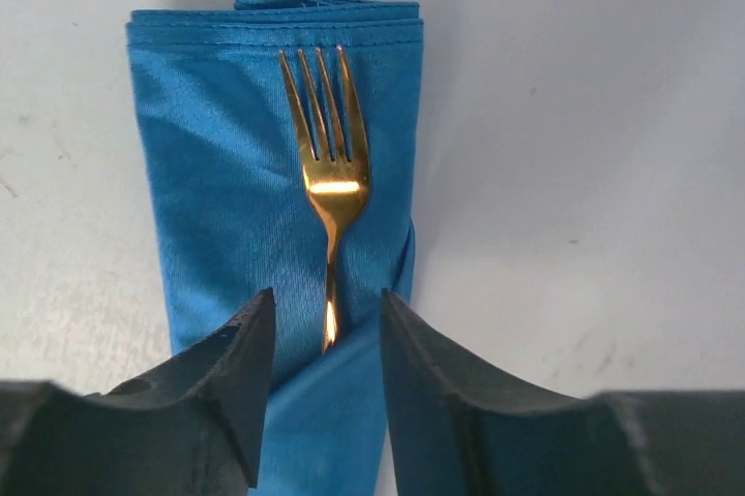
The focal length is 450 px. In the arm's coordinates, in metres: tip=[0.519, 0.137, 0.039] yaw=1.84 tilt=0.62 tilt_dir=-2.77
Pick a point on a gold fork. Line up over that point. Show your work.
Gold fork: pixel (333, 186)
Spot straight below the gripper: (328, 286)
Gap right in the picture ≈ 0.002 m
Gap up in the picture ≈ 0.036 m
Picture right, in the arm's axes = (cos(yaw), sin(yaw)) = (cos(1.84), sin(1.84)) = (-0.266, 0.964)
Picture up, in the arm's axes = (-sin(yaw), cos(yaw)) = (-0.964, -0.266)
Move = gap right · picture right + gap up · picture up = 0.002 · (-0.266, 0.964) + 0.036 · (-0.964, -0.266) = (-0.035, -0.008) m
Target = tip + move = (0.519, 0.137) + (-0.035, -0.008) = (0.484, 0.129) m
Length of the move = √((-0.035)² + (-0.008)²) = 0.036 m
Already lined up (within 0.02 m)? 0.036 ≥ 0.02, so no
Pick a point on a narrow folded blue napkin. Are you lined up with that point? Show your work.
Narrow folded blue napkin: pixel (219, 207)
Spot straight below the gripper: (328, 286)
Gap right in the picture ≈ -0.039 m
Gap up in the picture ≈ 0.028 m
Picture right, in the arm's axes = (cos(yaw), sin(yaw)) = (cos(1.84), sin(1.84)) = (-0.266, 0.964)
Picture up, in the arm's axes = (-sin(yaw), cos(yaw)) = (-0.964, -0.266)
Move = gap right · picture right + gap up · picture up = -0.039 · (-0.266, 0.964) + 0.028 · (-0.964, -0.266) = (-0.017, -0.045) m
Target = tip + move = (0.519, 0.137) + (-0.017, -0.045) = (0.502, 0.092) m
Length of the move = √((-0.017)² + (-0.045)²) = 0.048 m
Lined up (within 0.02 m)? 0.048 ≥ 0.02, so no
